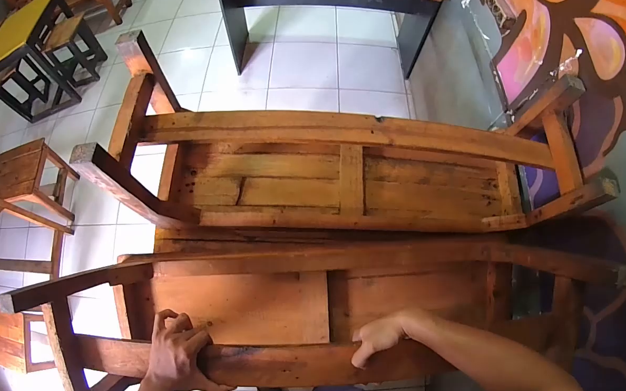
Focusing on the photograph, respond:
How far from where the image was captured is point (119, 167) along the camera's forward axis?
19.51 inches

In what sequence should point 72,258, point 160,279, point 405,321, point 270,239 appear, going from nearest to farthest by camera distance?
point 405,321, point 160,279, point 270,239, point 72,258

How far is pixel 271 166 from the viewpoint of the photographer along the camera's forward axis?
0.853 meters

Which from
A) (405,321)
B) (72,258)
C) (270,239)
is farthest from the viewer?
(72,258)

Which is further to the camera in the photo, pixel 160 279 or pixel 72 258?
pixel 72 258

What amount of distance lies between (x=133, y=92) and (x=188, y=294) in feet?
1.541

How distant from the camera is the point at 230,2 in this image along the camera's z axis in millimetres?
1383

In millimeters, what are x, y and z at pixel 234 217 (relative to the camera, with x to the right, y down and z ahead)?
(-185, 48, 746)

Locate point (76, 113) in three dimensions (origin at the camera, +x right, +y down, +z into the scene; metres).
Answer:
(-1.719, -0.667, 1.860)

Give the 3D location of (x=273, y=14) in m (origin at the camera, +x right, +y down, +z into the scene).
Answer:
(-0.290, -1.307, 2.049)

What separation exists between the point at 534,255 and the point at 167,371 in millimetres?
697

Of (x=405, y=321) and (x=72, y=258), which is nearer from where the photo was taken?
(x=405, y=321)

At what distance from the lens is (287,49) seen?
76.21 inches

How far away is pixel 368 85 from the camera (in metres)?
1.888

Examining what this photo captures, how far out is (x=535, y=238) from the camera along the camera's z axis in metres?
0.753

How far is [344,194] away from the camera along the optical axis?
32.01 inches

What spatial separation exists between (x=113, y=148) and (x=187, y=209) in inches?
9.87

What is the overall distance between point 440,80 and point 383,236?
103.6cm

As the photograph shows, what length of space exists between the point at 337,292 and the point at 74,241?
1.759 m

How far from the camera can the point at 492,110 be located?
955 millimetres

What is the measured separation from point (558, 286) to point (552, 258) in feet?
0.251

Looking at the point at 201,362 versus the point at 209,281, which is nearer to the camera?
the point at 201,362

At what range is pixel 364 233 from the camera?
2.605 feet
